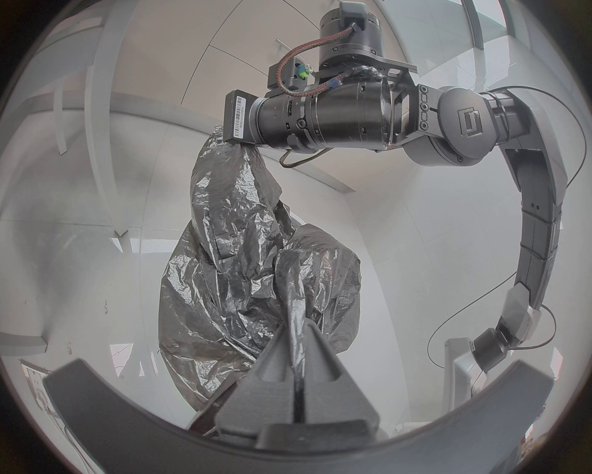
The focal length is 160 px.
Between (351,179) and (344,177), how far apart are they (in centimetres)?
7.0

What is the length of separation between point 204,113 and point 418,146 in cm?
65.4

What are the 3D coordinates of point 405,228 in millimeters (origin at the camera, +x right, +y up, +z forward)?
(740, 65, 949)

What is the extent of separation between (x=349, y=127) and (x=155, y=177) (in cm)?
52.5

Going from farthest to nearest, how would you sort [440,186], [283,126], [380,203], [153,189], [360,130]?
[380,203], [440,186], [153,189], [283,126], [360,130]

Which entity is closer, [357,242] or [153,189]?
[153,189]

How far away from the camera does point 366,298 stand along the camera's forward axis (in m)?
0.851

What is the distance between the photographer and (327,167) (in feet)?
2.971

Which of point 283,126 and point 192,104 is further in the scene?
point 192,104

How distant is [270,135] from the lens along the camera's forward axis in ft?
0.445

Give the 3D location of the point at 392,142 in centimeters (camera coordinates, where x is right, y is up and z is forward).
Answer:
(7.6, 7.5, 10.2)

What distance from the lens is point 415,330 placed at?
81.5 cm

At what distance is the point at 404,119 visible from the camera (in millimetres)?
84

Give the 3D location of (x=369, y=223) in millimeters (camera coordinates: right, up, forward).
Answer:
(558, 108, 1139)

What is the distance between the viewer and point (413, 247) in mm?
905

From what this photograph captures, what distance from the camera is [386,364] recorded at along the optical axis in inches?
28.78

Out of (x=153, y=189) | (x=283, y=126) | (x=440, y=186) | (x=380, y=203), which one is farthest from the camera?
(x=380, y=203)

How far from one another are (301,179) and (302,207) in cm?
23.7

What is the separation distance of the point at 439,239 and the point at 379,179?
60.7cm

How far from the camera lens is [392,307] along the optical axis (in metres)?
0.953

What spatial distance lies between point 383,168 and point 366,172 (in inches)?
5.51

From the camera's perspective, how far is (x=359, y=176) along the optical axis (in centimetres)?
105.1

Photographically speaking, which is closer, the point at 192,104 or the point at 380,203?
the point at 192,104
